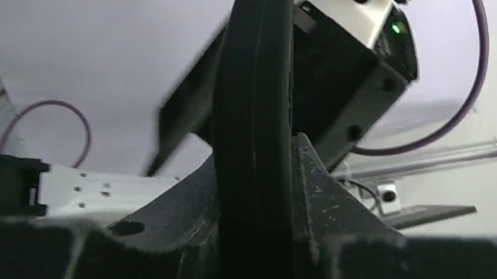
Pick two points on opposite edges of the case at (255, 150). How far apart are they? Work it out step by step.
Real span ≈ 1.4 cm
Edge pixels: (214, 150), (291, 150)
Span in the image = 291 - 214 = 77 px
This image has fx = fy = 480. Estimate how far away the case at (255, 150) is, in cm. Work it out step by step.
Depth = focal length × real span / span in the image = 480 × 1.4 / 77 = 8.7 cm
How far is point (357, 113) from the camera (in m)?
0.255
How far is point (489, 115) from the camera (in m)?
1.052
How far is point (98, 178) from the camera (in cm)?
53.4
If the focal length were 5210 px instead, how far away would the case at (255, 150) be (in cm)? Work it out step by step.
Depth = focal length × real span / span in the image = 5210 × 1.4 / 77 = 94.7 cm
